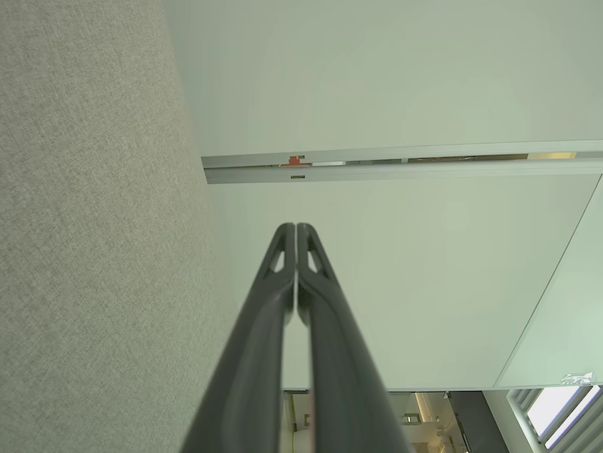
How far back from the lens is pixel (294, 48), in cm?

Around 59 cm.

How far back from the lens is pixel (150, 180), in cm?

Around 27 cm.

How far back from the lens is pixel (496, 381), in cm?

Around 121 cm.

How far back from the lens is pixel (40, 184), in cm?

Around 16 cm.

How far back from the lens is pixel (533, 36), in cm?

Around 57 cm.

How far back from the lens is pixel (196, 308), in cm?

Around 36 cm.

